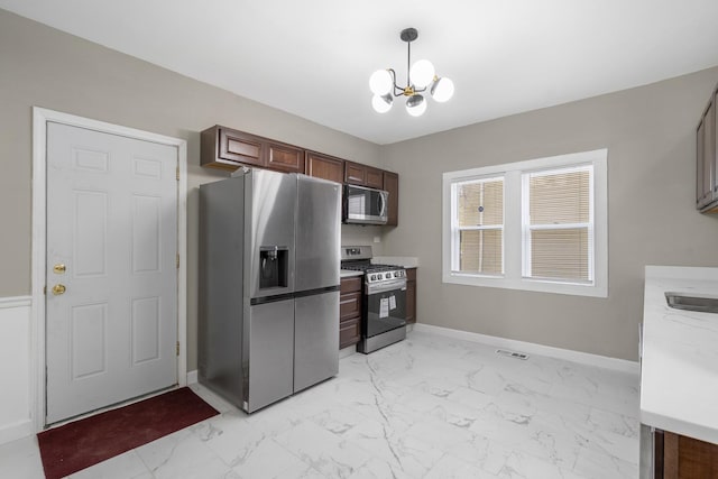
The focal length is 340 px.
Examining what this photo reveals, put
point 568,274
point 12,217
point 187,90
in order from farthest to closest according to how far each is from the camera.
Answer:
point 568,274, point 187,90, point 12,217

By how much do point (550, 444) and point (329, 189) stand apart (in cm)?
244

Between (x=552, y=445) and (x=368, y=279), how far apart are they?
2.11 m

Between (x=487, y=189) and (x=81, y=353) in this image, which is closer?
(x=81, y=353)

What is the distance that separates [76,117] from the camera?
7.86 feet

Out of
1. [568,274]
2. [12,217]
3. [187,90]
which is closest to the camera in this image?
[12,217]

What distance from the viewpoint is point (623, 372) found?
10.4ft

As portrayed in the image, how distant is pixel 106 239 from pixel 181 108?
1259 millimetres

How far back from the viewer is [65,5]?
6.87ft

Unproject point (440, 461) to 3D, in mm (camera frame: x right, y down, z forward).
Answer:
(466, 1274, 1938)

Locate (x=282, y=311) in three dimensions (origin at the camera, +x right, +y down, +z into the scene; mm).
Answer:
(-603, 563, 2652)

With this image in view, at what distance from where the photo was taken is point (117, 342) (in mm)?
2594

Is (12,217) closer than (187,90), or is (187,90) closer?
(12,217)

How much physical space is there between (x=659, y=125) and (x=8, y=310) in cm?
520

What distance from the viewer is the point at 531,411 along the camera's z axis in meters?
2.50

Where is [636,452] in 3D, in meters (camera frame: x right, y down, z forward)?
(1.63, 1.25, 1.98)

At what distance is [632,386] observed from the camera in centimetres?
289

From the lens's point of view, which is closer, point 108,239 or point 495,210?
point 108,239

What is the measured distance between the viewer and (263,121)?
356 centimetres

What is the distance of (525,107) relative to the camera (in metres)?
3.65

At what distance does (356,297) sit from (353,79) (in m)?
2.17

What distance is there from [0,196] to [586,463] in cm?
387

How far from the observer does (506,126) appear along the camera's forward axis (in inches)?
154
